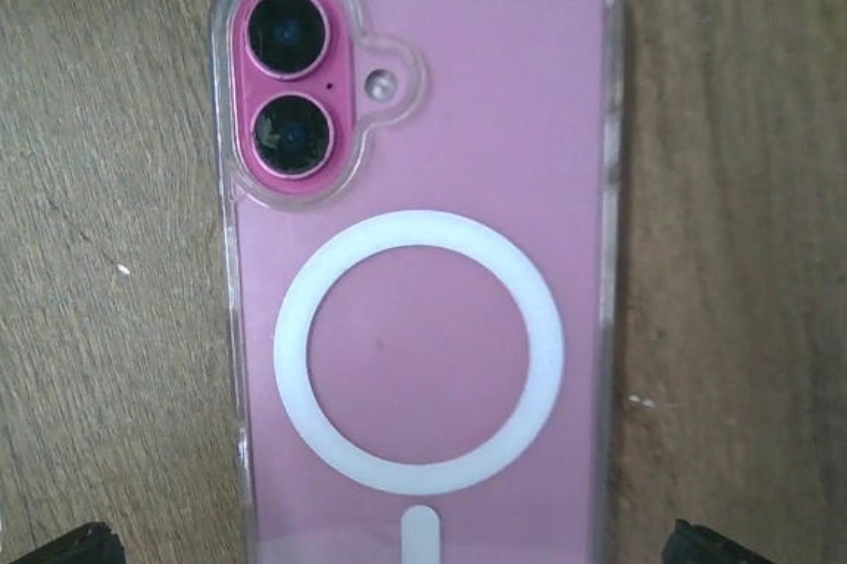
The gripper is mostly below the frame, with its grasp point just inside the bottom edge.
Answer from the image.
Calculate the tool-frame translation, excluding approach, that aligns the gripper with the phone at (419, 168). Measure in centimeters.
right by 0.5 cm, up by 5.6 cm
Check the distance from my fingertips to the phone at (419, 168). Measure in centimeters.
roughly 7.4 cm
